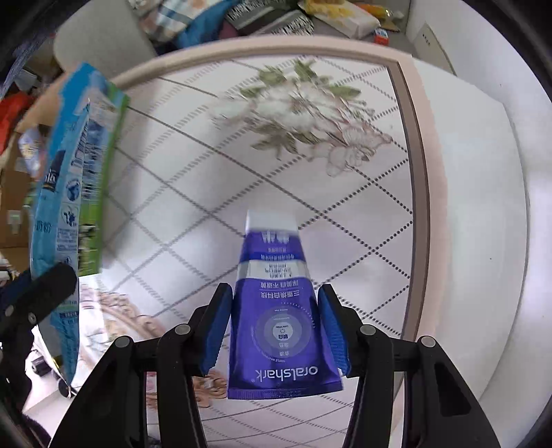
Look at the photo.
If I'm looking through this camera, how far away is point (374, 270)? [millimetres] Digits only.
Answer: 210
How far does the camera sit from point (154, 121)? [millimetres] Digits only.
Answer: 226
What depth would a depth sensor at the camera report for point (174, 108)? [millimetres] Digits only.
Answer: 225
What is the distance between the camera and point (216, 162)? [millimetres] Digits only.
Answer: 224
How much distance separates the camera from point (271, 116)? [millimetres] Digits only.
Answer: 222
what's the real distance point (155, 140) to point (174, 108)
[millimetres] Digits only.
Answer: 51
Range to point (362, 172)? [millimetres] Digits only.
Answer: 212
